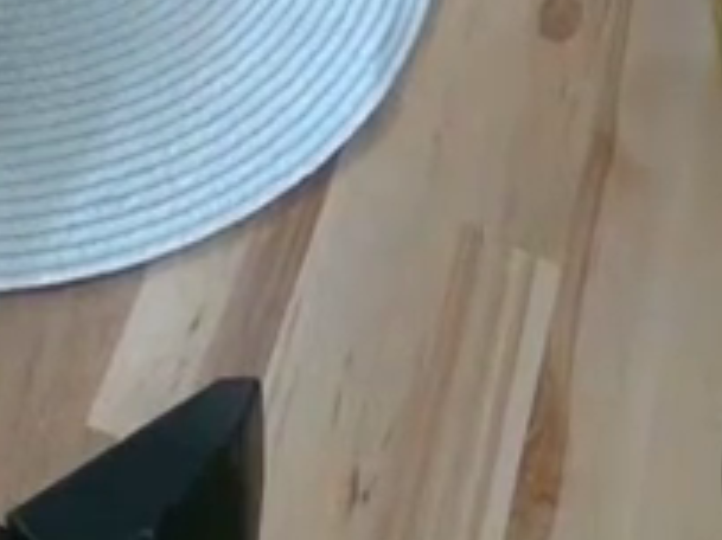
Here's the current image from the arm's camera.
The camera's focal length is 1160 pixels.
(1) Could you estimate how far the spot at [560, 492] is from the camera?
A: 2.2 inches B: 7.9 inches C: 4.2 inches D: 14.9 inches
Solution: D
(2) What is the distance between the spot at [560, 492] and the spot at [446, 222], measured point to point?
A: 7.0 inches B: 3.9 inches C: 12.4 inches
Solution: B
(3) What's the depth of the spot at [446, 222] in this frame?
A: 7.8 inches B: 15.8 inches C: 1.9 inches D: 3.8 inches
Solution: B
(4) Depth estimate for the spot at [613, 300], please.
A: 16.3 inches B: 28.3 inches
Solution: A
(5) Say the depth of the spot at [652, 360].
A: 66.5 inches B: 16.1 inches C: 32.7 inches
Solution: B
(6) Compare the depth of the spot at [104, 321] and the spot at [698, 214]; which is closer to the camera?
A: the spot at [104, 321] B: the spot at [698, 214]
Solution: A
